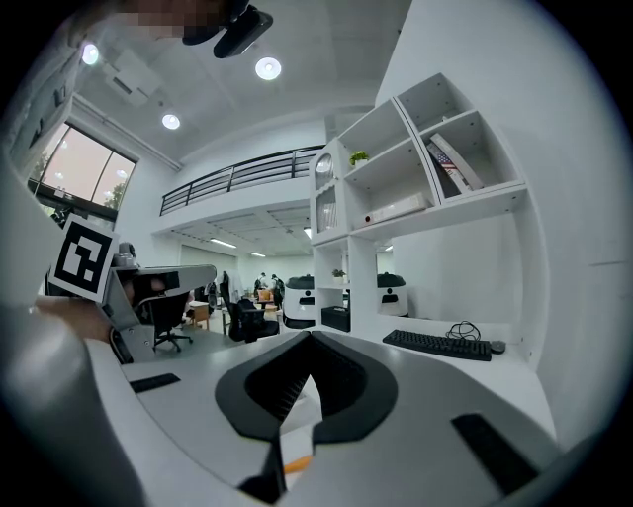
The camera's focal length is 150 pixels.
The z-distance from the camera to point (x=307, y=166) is 2731 mm.
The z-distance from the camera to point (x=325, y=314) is 868 mm.
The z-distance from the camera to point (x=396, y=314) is 1304 mm.
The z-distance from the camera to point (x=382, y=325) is 759 mm.
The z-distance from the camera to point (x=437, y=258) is 983 mm.
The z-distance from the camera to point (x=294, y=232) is 4323 mm.
